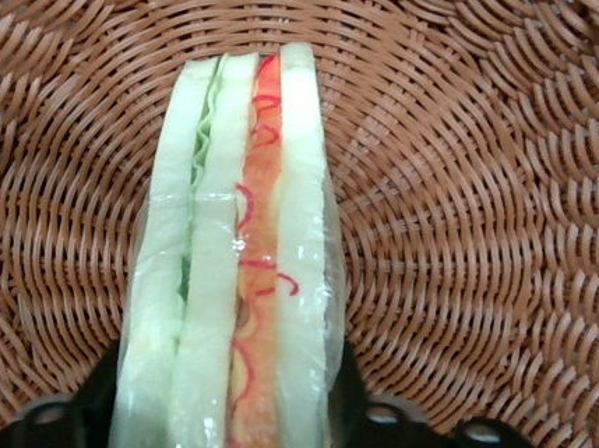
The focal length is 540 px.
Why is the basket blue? The basket isn't blue; it's brown.
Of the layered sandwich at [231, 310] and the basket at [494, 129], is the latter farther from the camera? yes
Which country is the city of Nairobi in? Kenya
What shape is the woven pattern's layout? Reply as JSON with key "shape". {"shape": "circular"}
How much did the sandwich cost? Can't tell from the photo
